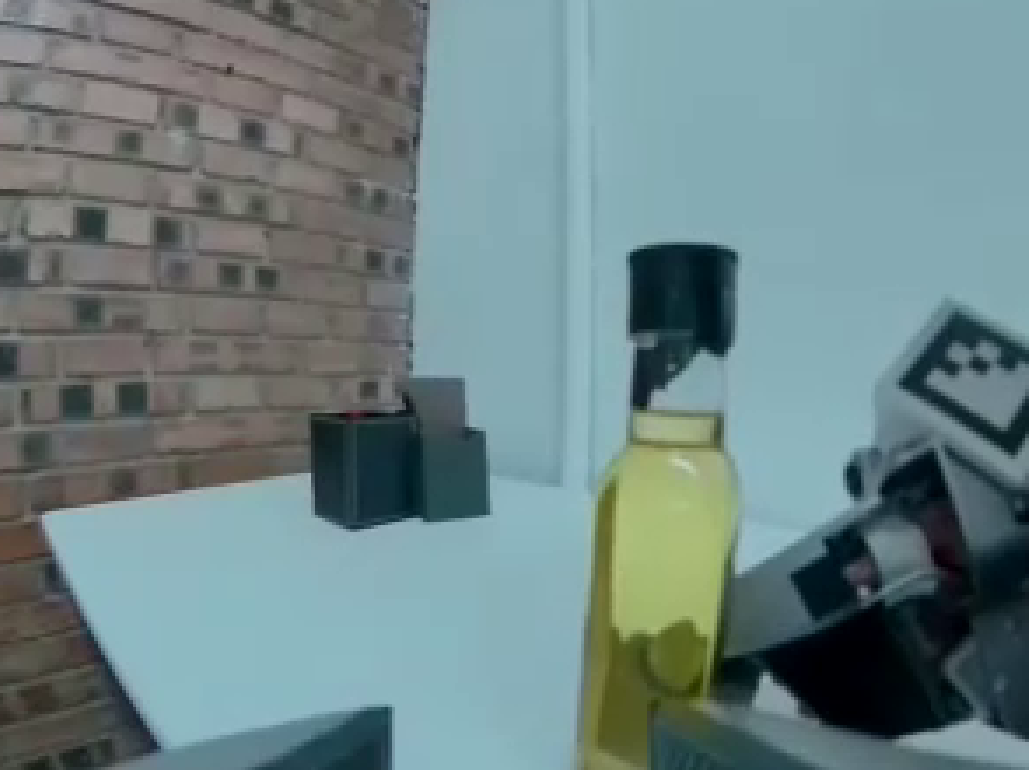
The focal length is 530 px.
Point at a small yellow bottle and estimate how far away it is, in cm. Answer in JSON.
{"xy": [670, 512], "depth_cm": 13.3}
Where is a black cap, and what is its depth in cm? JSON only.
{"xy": [677, 288], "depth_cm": 12.7}
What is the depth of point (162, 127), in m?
0.607
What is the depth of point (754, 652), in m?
0.177
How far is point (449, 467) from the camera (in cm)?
57.3
